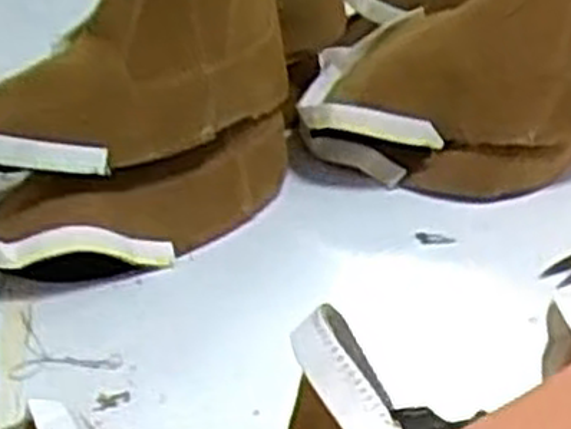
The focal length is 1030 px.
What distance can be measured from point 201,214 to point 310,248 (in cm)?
8.4

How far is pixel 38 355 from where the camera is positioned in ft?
2.105

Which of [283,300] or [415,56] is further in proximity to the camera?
[415,56]

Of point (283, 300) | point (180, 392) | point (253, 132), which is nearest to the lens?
point (180, 392)

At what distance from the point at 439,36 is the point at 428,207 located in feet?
0.422

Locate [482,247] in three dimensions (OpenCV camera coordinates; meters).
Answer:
(0.137, 0.023, 0.730)

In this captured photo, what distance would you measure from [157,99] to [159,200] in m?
0.072

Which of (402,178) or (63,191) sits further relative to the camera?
(402,178)

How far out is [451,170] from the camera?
77.7 cm

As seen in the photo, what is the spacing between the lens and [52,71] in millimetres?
718

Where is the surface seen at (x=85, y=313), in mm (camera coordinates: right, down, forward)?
(-132, 66, 680)

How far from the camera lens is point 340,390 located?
0.398 meters

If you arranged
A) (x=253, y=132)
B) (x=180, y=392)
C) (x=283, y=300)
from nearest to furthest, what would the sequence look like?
(x=180, y=392)
(x=283, y=300)
(x=253, y=132)

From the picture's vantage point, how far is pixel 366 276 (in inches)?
29.22

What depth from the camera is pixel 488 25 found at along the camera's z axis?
768 mm

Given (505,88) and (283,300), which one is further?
(505,88)

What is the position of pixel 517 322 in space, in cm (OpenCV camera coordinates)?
(14.6, 6.8, 66.9)

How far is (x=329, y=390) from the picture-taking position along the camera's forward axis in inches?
15.72

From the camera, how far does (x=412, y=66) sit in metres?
0.793

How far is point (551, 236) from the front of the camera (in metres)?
0.744

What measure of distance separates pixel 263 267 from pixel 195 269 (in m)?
0.049

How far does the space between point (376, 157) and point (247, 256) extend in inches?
5.23

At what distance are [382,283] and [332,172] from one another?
0.398 feet
